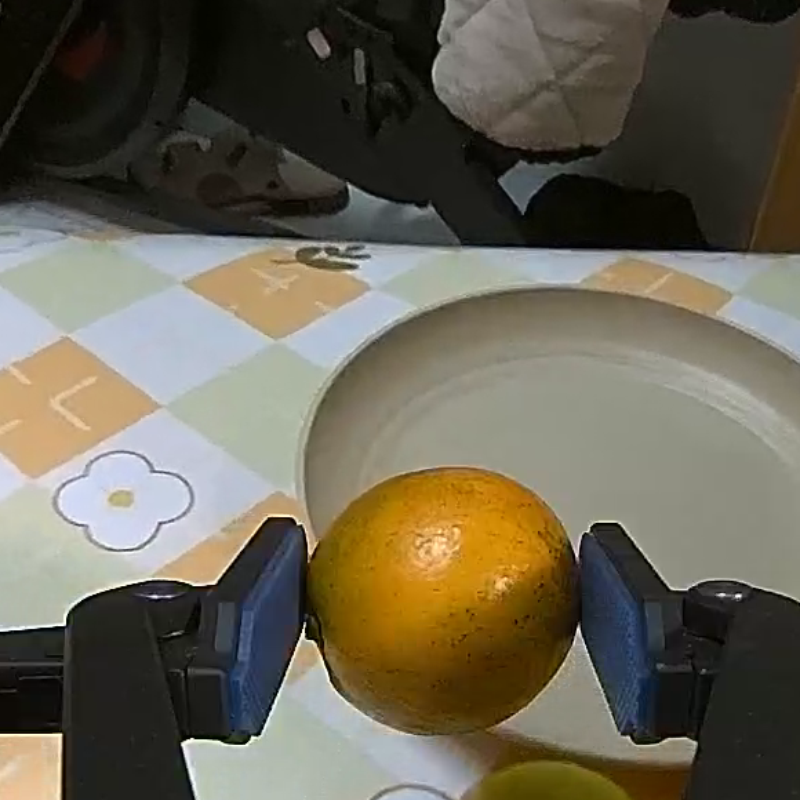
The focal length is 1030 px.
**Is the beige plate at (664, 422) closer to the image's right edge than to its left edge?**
Yes.

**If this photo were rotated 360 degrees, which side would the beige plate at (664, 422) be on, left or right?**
Right.

